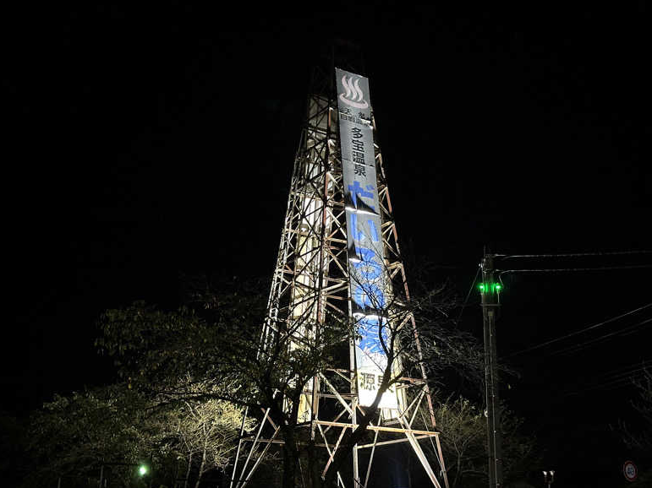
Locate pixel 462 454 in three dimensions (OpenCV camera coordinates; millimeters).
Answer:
(5666, 8778, 23693)

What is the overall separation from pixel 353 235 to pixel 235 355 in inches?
294

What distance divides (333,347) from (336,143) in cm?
1126

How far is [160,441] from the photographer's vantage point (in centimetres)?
2046

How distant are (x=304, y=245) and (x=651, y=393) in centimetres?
1343

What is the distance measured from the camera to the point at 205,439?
67.6 ft

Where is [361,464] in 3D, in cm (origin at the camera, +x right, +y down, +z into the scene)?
(164, 1022, 2634)

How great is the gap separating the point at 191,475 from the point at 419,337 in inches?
676

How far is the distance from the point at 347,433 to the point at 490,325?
7411 mm

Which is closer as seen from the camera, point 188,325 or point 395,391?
point 188,325

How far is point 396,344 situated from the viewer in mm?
14976

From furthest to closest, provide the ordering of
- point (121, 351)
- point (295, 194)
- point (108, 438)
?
point (295, 194) > point (108, 438) > point (121, 351)

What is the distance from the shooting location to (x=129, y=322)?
1058cm

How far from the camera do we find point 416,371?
18.6m

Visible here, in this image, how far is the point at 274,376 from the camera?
11.0 metres

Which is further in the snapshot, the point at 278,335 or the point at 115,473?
the point at 115,473

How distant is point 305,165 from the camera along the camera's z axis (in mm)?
21162

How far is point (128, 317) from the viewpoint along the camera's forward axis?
35.0ft

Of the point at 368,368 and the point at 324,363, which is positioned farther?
the point at 368,368

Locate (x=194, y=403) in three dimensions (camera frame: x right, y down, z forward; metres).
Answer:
(-4.69, 5.67, 20.28)

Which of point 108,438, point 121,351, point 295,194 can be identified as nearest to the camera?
point 121,351

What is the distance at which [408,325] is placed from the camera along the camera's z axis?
59.6 feet

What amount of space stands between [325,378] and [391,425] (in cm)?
621
